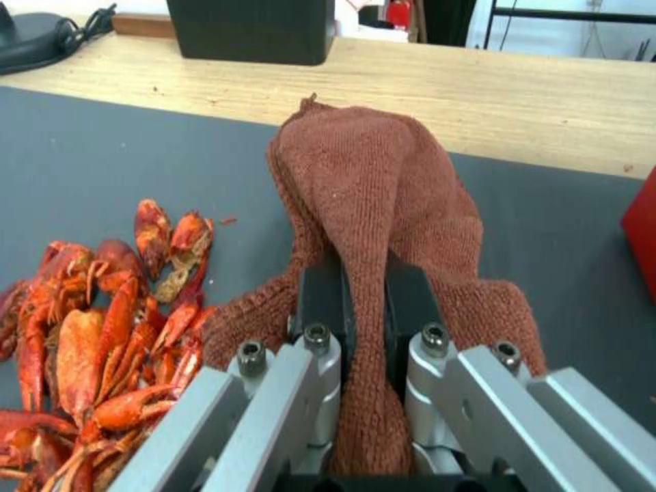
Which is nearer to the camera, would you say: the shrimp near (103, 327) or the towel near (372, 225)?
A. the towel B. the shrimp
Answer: A.
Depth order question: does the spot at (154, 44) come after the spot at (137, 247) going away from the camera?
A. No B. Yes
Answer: B.
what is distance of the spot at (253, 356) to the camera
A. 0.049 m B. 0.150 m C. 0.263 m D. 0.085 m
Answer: D.
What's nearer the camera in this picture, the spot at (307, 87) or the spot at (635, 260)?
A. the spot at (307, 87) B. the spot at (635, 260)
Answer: B.
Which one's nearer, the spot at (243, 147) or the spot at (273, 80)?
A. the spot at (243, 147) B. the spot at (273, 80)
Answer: A.
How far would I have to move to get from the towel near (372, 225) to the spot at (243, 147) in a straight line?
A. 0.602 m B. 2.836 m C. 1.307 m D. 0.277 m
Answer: D.
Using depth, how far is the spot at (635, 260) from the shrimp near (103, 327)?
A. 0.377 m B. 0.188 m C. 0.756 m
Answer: A.
